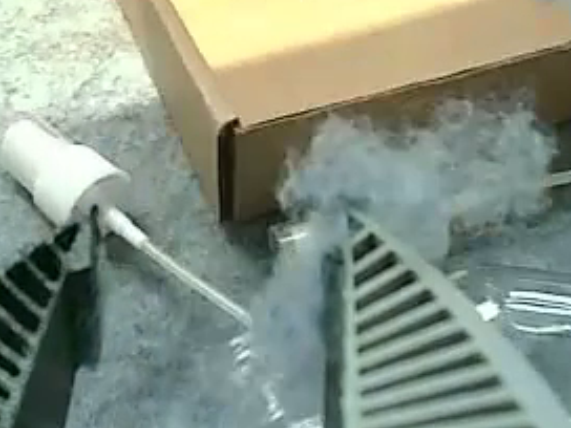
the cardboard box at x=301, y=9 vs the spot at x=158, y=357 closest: spot at x=158, y=357
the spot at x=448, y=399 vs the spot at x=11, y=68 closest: spot at x=448, y=399
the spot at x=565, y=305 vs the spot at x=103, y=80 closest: spot at x=565, y=305
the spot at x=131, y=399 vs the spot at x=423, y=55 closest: spot at x=131, y=399
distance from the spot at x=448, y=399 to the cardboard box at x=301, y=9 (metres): 0.230
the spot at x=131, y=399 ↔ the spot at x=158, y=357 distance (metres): 0.013
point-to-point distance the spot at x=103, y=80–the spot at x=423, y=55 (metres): 0.101
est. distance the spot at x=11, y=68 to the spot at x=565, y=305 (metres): 0.176
